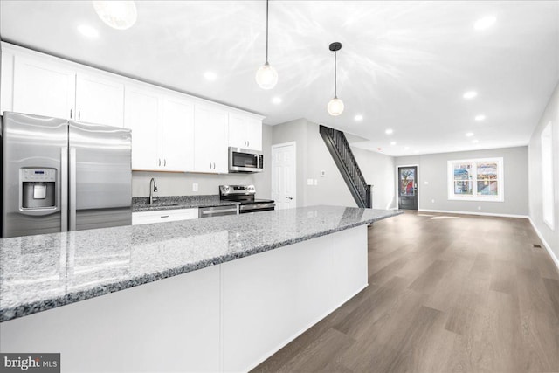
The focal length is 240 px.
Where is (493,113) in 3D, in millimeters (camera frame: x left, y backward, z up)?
(-4156, -4562, 1422)

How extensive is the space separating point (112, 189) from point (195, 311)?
6.96 ft

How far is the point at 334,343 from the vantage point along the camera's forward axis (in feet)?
5.50

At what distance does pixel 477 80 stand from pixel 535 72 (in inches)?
23.3

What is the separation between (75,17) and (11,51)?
976 millimetres

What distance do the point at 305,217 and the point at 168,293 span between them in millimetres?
1186

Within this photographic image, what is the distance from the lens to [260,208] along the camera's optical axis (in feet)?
13.3

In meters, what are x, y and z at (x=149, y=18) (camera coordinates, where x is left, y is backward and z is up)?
(1.11, -2.01, 1.43)

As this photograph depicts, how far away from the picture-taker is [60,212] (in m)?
2.27

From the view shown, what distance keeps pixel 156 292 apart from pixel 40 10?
2501mm

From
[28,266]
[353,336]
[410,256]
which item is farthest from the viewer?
[410,256]

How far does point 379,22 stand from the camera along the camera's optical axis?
205cm

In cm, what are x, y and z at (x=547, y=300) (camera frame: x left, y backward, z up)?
(-264, -232, -113)

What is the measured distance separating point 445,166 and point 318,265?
10278mm

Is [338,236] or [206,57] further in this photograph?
[206,57]

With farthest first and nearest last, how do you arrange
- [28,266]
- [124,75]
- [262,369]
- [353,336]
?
[124,75] > [353,336] > [262,369] > [28,266]

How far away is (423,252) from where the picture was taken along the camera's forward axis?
401 cm

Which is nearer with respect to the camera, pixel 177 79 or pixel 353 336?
pixel 353 336

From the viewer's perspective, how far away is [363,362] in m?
1.51

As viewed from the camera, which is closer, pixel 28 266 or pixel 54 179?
pixel 28 266

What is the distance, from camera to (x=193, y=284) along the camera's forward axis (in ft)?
3.76

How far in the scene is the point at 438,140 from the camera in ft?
23.2

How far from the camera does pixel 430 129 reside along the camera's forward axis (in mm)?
5836
